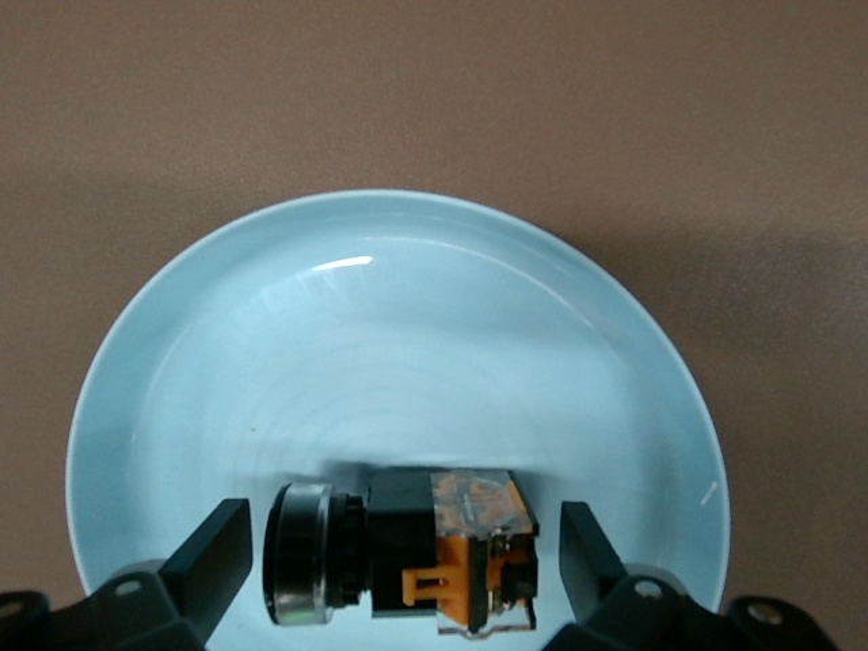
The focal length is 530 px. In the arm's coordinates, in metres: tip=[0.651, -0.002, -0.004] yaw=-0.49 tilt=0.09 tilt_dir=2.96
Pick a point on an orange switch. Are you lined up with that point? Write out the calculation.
Orange switch: at (434, 545)
Where the gripper would land: (405, 530)
Offset right in the picture ≈ 0.013 m
Offset up in the picture ≈ 0.014 m (measured in the arm's xy plane; from this camera angle, the point appears below the landing spot)
Picture right, in the arm's axes = (cos(yaw), sin(yaw)) = (cos(-0.49), sin(-0.49)) = (0.882, -0.471)
Picture up, in the arm's axes = (-sin(yaw), cos(yaw)) = (0.471, 0.882)
Move = offset right * picture right + offset up * picture up = 0.013 * (0.882, -0.471) + 0.014 * (0.471, 0.882) = (0.018, 0.006) m
Goal = tip + move = (0.651, -0.002) + (0.018, 0.006) = (0.669, 0.004) m
Length of the move = sqrt(0.018^2 + 0.006^2) = 0.019 m
Lined up (within 0.02 m)? 0.019 < 0.02, so yes
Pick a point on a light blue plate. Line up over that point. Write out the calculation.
Light blue plate: at (393, 326)
Where the gripper would land: (405, 530)
Offset right in the picture ≈ 0.001 m
Offset up in the picture ≈ 0.065 m
Picture right, in the arm's axes = (cos(yaw), sin(yaw)) = (cos(-0.49), sin(-0.49)) = (0.882, -0.471)
Picture up, in the arm's axes = (-sin(yaw), cos(yaw)) = (0.471, 0.882)
Move = offset right * picture right + offset up * picture up = 0.001 * (0.882, -0.471) + 0.065 * (0.471, 0.882) = (0.031, 0.057) m
Goal = tip + move = (0.651, -0.002) + (0.031, 0.057) = (0.682, 0.055) m
Length of the move = sqrt(0.031^2 + 0.057^2) = 0.065 m
Lined up already (within 0.02 m)? 0.065 >= 0.02, so no
